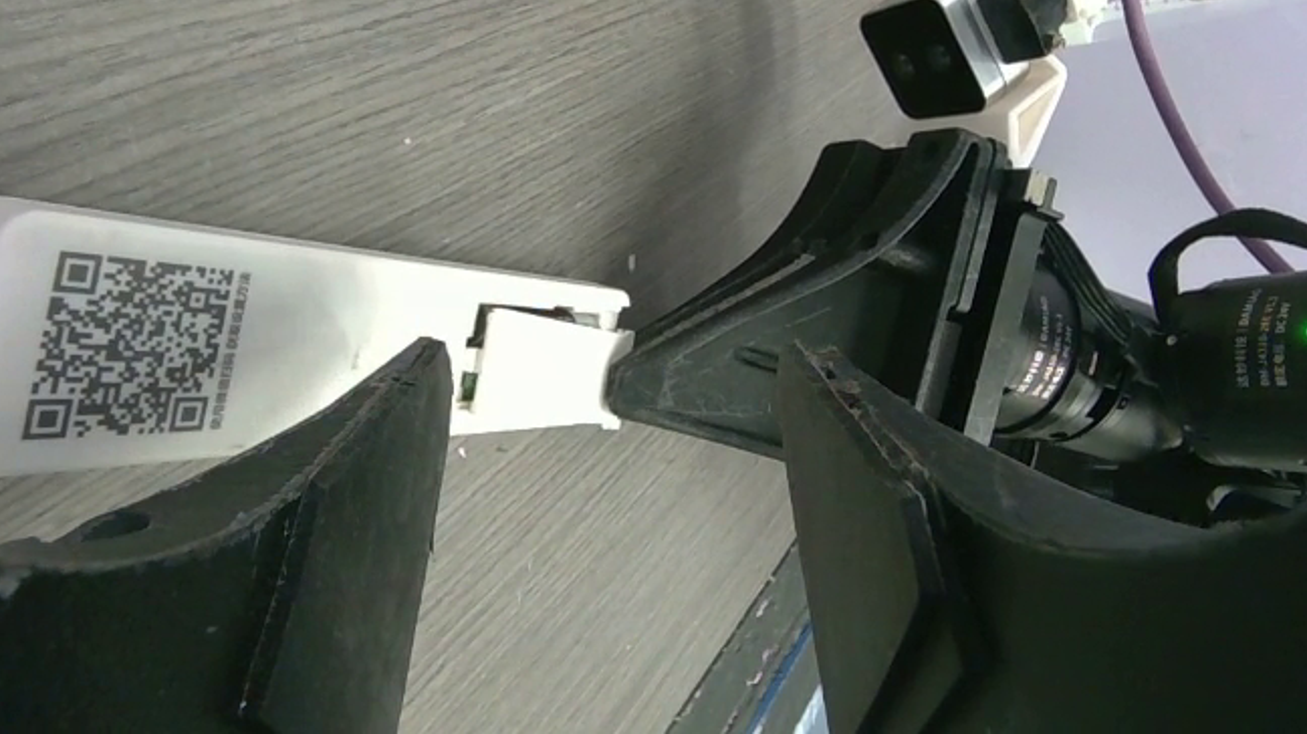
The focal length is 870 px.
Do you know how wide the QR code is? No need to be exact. I'd say 0.03 m.
